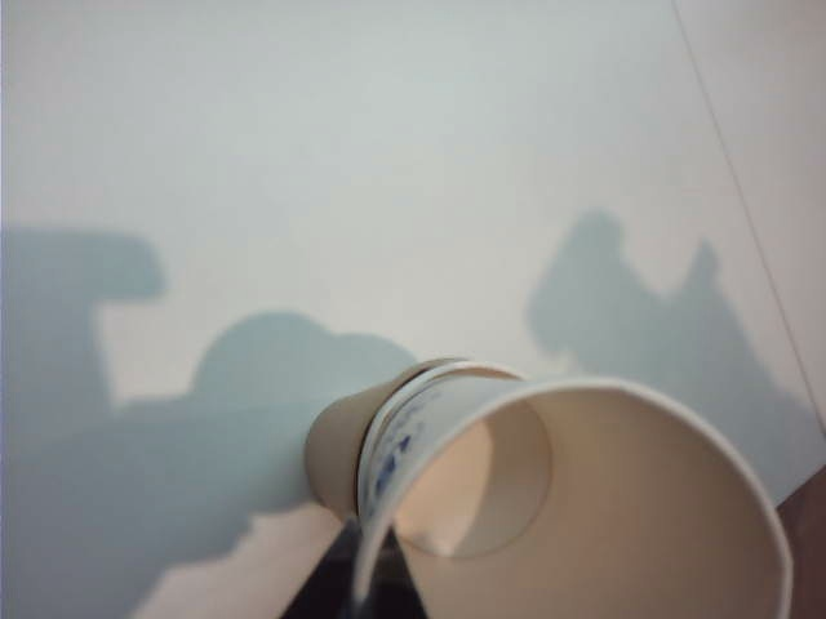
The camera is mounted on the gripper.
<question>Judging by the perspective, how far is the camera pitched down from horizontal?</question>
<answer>63°</answer>
